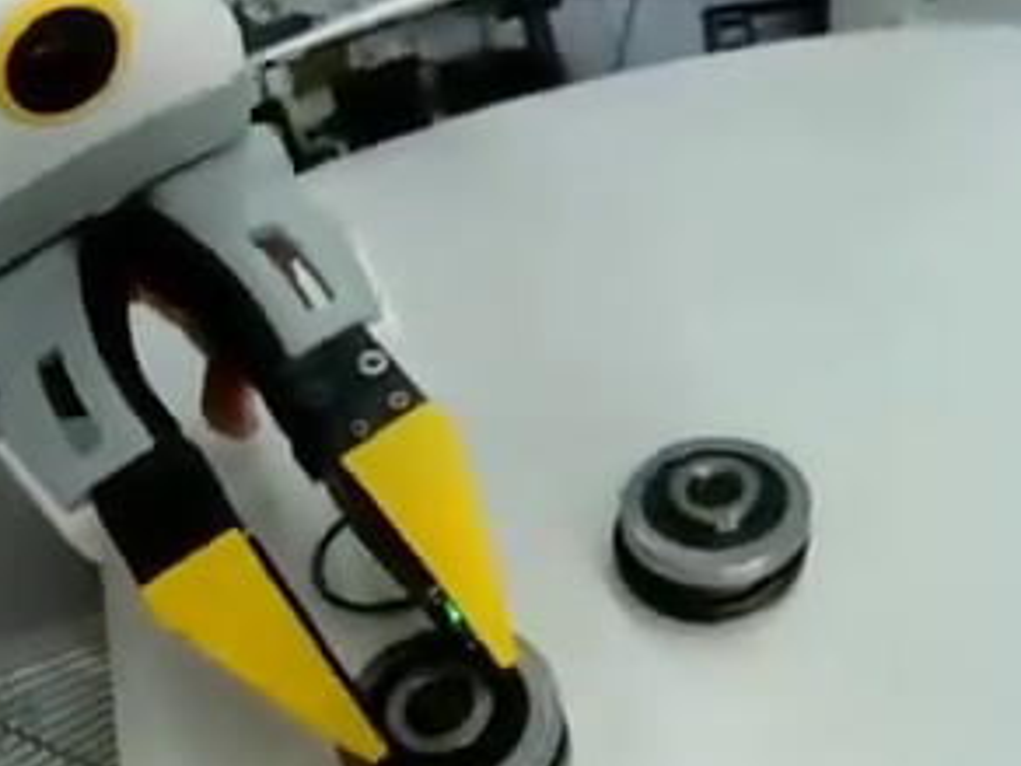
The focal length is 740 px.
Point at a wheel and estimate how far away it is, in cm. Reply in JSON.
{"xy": [718, 526], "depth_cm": 14.6}
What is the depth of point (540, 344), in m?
0.253
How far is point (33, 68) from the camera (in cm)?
10.1
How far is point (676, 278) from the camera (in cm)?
27.3
